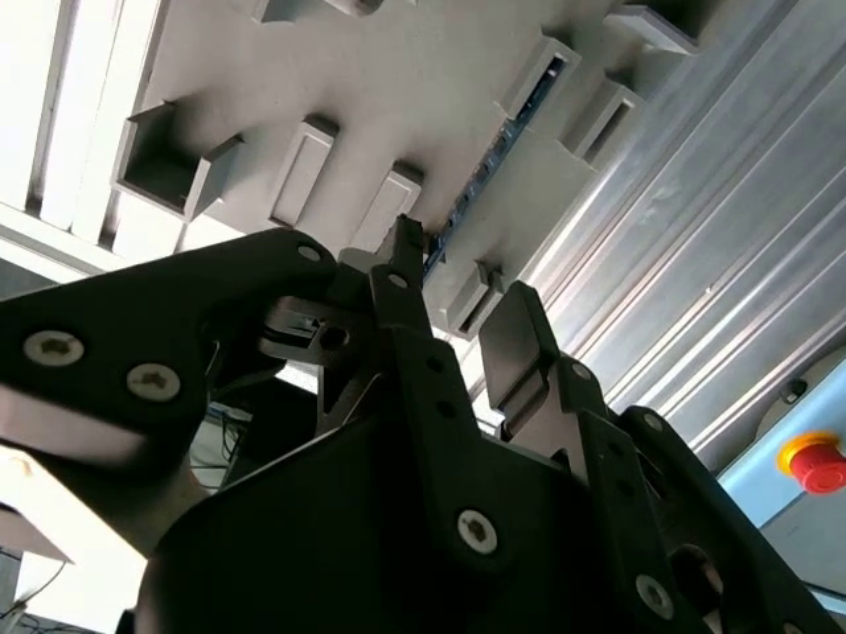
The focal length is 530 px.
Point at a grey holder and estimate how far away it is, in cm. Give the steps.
Position in the image: (180, 184)
Edges: (123, 136), (225, 183)
Span in pixels = sqrt((225 - 123)**2 + (183 - 136)**2) = 112 px
Real span ~ 4.9 cm
Depth = focal length * real span / span in pixels = 530 * 4.9 / 112 = 23.2 cm
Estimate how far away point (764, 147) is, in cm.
25.9
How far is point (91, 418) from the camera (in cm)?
6.1
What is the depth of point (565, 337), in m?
0.32
